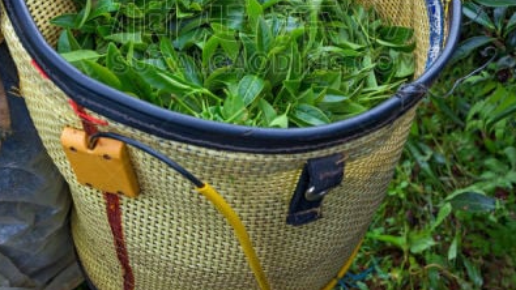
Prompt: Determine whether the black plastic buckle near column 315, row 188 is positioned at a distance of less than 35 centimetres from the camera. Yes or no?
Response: no

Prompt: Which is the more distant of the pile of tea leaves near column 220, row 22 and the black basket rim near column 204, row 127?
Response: the pile of tea leaves

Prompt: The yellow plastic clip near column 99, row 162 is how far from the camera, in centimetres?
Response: 74.8 centimetres

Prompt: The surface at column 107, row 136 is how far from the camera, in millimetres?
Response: 737 millimetres

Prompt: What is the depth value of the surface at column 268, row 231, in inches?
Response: 31.1 inches

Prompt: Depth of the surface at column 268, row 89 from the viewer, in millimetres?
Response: 863 millimetres

